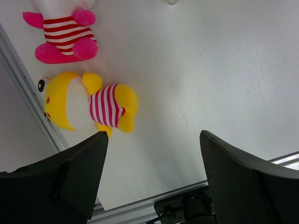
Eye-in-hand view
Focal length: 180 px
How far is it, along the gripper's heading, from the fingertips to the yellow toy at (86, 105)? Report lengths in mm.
143 mm.
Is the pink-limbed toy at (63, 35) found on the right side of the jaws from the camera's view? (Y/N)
N.
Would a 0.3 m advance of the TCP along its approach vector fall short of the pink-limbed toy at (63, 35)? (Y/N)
N.
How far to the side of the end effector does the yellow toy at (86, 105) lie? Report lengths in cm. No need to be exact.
Left: 12 cm.
